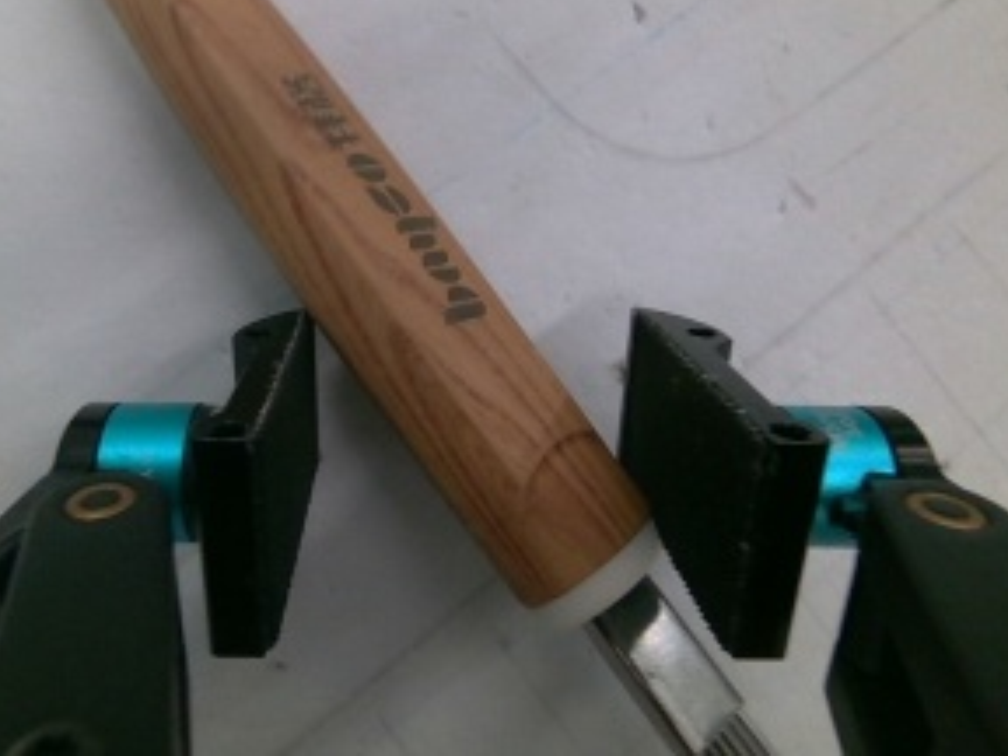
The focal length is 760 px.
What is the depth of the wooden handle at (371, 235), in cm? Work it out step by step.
Actual size: about 1.7 cm
Endpoints: (298, 289), (423, 198)
Apparent size = sqrt((423 - 298)^2 + (289 - 198)^2) = 155 px
Distance from the camera = focal length * actual size / apparent size = 760 * 1.7 / 155 = 8.3 cm
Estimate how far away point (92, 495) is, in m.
0.067
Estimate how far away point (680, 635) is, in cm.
8.3
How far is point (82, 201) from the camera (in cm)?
10.8
